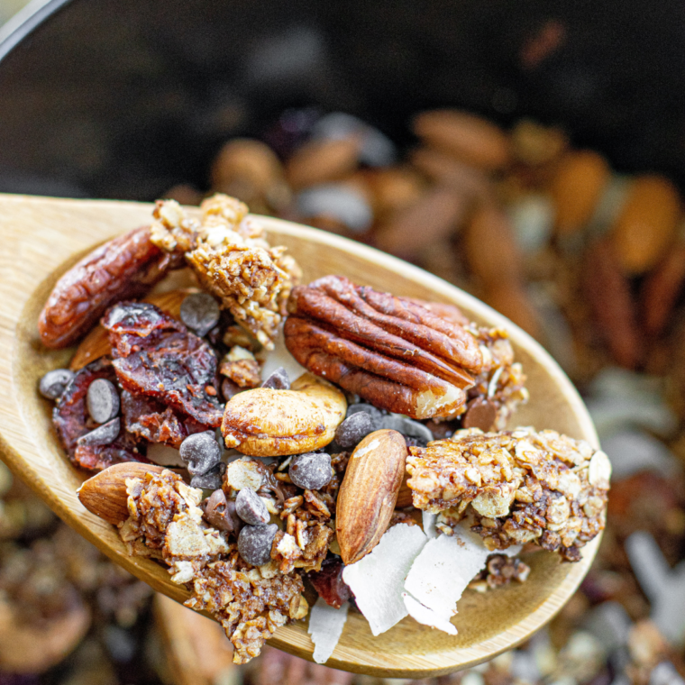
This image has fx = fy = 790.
Q: What is the distance between the white coconut chip seen at (x=385, y=576) and the whole almond seen at (x=369, y=493), measured point to point in m?
A: 0.016 m.
Q: How far do you reckon the chocolate chip seen at (x=407, y=428) is from the clustered granola piece seen at (x=514, y=488) in m?
A: 0.021 m.
Q: What's the camera depth reading for the white coconut chip seen at (x=385, y=576) in m?
A: 0.128 m.
